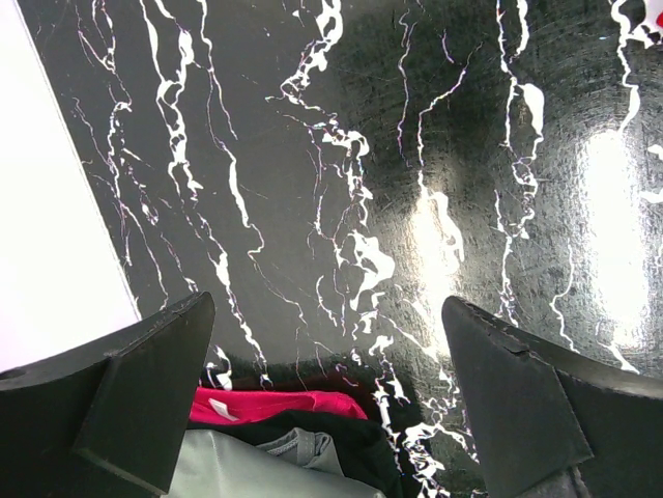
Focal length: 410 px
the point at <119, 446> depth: 3.4 inches
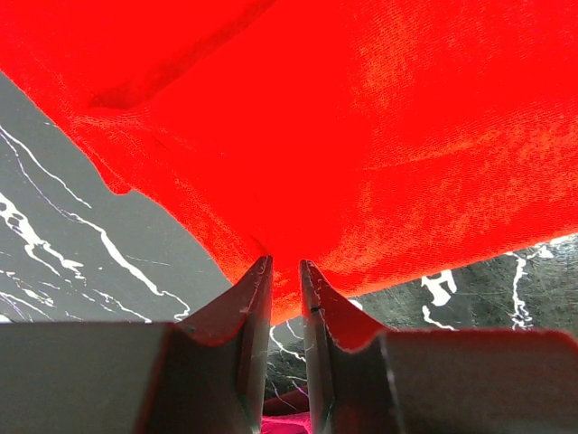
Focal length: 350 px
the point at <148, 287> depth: 7.8 inches
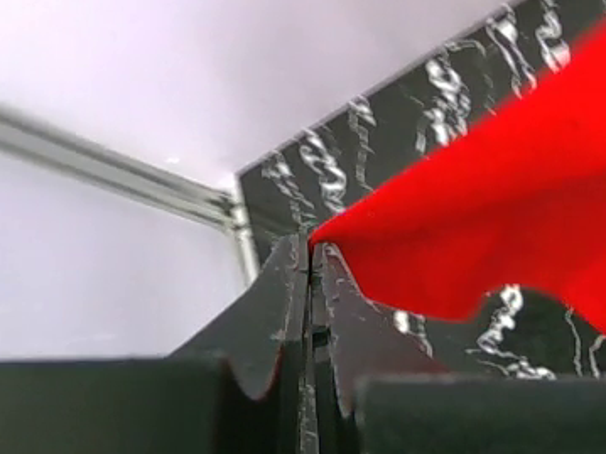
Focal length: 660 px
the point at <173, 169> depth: 29.2 inches
